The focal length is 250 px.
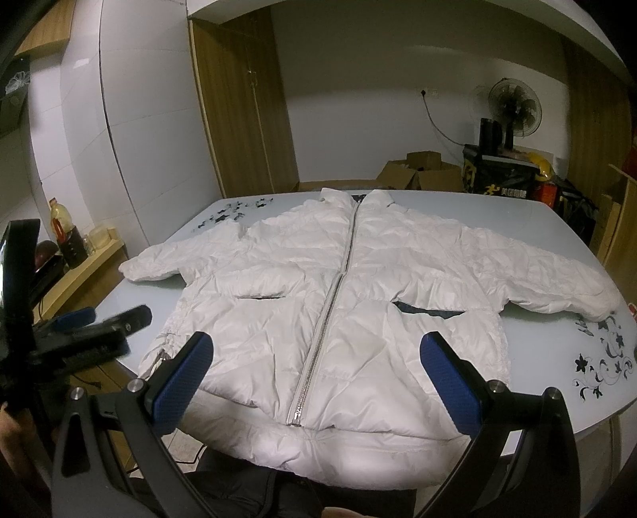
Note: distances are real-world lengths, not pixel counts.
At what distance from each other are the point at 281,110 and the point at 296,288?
176.9 cm

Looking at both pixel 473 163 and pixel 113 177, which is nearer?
pixel 113 177

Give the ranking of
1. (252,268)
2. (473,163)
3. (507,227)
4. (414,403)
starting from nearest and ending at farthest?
(414,403) < (252,268) < (507,227) < (473,163)

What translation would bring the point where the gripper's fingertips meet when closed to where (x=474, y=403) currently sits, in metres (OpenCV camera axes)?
(0.053, 0.011, -0.071)

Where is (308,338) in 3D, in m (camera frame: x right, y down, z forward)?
(-0.005, 0.083, 0.261)

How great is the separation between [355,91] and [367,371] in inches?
76.45

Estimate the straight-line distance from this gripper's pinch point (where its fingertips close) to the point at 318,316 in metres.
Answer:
0.156

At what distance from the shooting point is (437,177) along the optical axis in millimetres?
1322

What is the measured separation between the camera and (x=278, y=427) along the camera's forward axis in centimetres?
19.9

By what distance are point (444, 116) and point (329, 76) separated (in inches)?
36.94

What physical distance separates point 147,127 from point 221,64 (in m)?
0.613

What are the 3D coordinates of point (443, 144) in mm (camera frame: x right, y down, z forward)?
(1037, -936, 1561)

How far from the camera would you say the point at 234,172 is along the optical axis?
1105mm

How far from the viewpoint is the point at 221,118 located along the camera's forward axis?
928 millimetres

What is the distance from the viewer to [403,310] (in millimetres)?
284

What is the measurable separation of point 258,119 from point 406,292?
4.611 feet

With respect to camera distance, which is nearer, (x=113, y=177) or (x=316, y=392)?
(x=316, y=392)

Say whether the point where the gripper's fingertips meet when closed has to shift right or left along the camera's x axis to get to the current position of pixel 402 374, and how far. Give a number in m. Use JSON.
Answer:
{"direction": "right", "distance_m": 0.088}

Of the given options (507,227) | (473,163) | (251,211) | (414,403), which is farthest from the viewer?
(473,163)

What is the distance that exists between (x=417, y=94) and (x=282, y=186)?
1289mm

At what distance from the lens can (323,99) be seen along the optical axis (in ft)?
5.266

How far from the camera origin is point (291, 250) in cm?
44.3

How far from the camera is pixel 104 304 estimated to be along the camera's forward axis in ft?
1.406

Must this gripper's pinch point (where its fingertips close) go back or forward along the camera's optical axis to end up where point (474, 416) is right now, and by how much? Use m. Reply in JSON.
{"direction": "back", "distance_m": 0.073}

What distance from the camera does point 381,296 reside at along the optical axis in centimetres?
29.4

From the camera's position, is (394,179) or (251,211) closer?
(251,211)

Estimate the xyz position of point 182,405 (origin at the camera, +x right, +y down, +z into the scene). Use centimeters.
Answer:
(-5.0, 5.4, 7.2)
